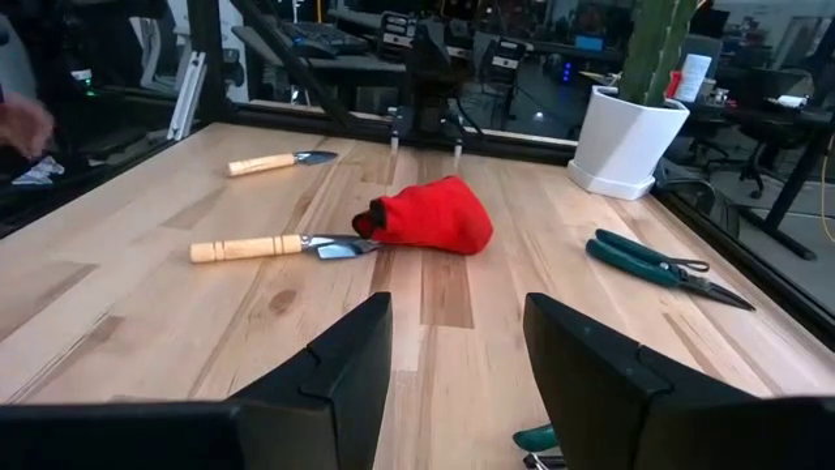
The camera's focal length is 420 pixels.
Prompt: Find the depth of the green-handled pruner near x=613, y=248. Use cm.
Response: 45.5cm

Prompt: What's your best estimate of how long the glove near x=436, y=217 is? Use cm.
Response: 12.2cm

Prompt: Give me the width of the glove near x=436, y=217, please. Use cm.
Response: 6.0cm

